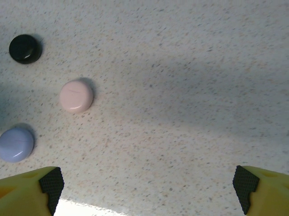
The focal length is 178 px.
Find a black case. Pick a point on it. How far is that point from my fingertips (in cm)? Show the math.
Where the fingertips would meet: at (147, 175), depth ≈ 9.3 cm
Black case: at (25, 49), depth ≈ 27.6 cm
Ahead = object depth - fingertip depth = 27.6 - 9.3 = 18.3 cm
Right of the fingertips ≈ -19.0 cm
Down from the fingertips ≈ -13.0 cm
Straight-line distance = sqrt(ahead^2 + right^2 + down^2) = sqrt(18.3^2 + (-19.0)^2 + (-13.0)^2) = 29.4 cm
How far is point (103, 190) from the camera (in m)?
0.238
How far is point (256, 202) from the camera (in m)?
0.076
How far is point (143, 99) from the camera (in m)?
0.257
